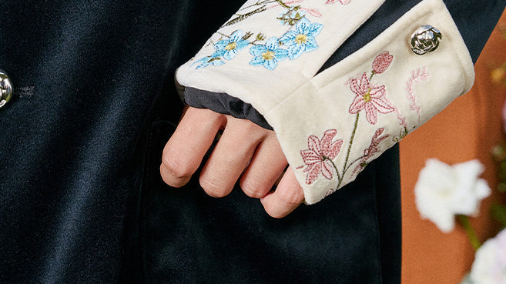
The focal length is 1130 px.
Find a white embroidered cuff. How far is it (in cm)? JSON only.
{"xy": [354, 83], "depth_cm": 59.4}
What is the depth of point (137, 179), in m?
0.639
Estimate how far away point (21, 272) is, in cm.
62.9
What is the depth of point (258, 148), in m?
0.620
